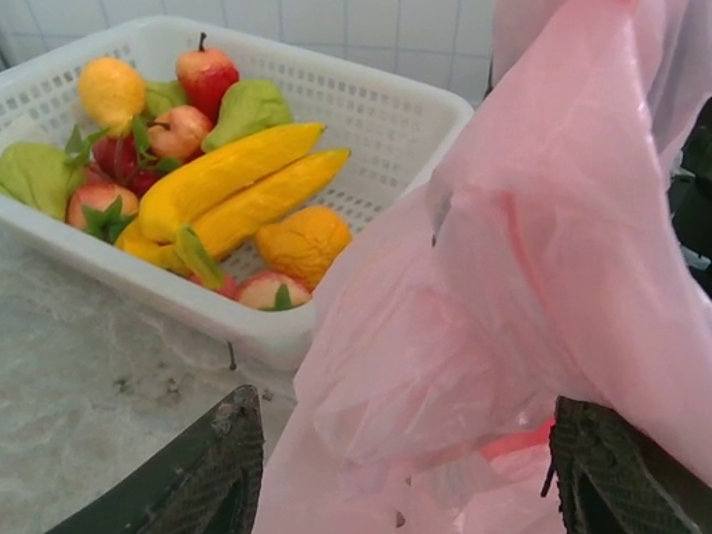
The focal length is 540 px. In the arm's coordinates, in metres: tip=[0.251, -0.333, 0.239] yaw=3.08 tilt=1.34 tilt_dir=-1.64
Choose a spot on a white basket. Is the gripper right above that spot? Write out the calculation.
White basket: pixel (293, 335)
Where the gripper would land: below the image
Gap right in the image ≈ -0.049 m
Gap up in the image ≈ 0.115 m
Image right, in the arm's axes = (cos(yaw), sin(yaw)) = (cos(3.08), sin(3.08)) = (-0.998, 0.062)
Image up, in the arm's axes = (-sin(yaw), cos(yaw)) = (-0.062, -0.998)
Move = gap right × image right + gap up × image up = -0.049 × (-0.998, 0.062) + 0.115 × (-0.062, -0.998) = (0.042, -0.118) m
Goal = tip + move = (0.251, -0.333) + (0.042, -0.118) = (0.293, -0.451) m
Distance to move = √(0.042² + (-0.118)²) = 0.125 m
Lined up (within 0.02 m)? 0.125 ≥ 0.02, so no
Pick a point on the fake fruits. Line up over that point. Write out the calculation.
Fake fruits: pixel (224, 190)
Where the gripper would land: below the image
Gap right in the image ≈ -0.129 m
Gap up in the image ≈ 0.277 m
Image right, in the arm's axes = (cos(yaw), sin(yaw)) = (cos(3.08), sin(3.08)) = (-0.998, 0.062)
Image up, in the arm's axes = (-sin(yaw), cos(yaw)) = (-0.062, -0.998)
Move = gap right × image right + gap up × image up = -0.129 × (-0.998, 0.062) + 0.277 × (-0.062, -0.998) = (0.112, -0.284) m
Goal = tip + move = (0.251, -0.333) + (0.112, -0.284) = (0.363, -0.617) m
Distance to move = √(0.112² + (-0.284)²) = 0.305 m
Lined up already (within 0.02 m)? 0.305 ≥ 0.02, so no
